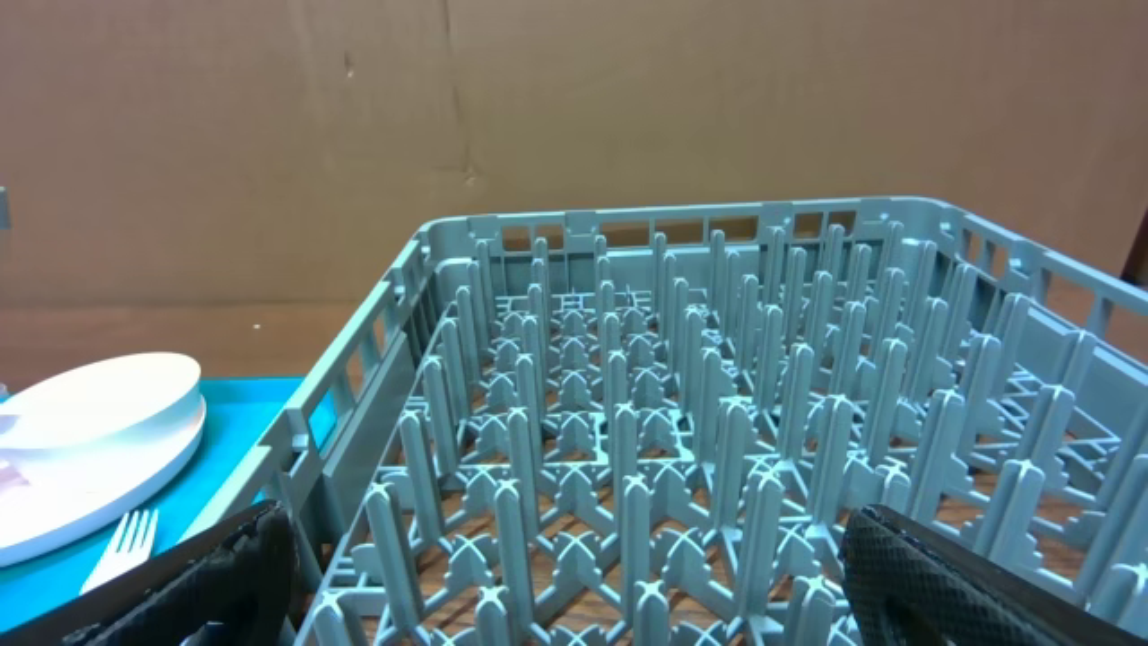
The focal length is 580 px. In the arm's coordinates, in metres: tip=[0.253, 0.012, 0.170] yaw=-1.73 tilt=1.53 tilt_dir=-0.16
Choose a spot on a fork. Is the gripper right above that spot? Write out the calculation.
Fork: pixel (133, 539)
Spot straight below the gripper: below the image
Offset right in the image ≈ -0.258 m
Offset up in the image ≈ 0.166 m
Image right, in the arm's axes = (cos(yaw), sin(yaw)) = (cos(-1.73), sin(-1.73)) = (-0.159, -0.987)
Image up, in the arm's axes = (-sin(yaw), cos(yaw)) = (0.987, -0.159)
Move = offset right × image right + offset up × image up = -0.258 × (-0.159, -0.987) + 0.166 × (0.987, -0.159) = (0.205, 0.228) m
Target = tip + move = (0.253, 0.012) + (0.205, 0.228) = (0.458, 0.240) m
Length of the move = √(0.205² + 0.228²) = 0.307 m
Lined up (within 0.02 m)? 0.307 ≥ 0.02, so no
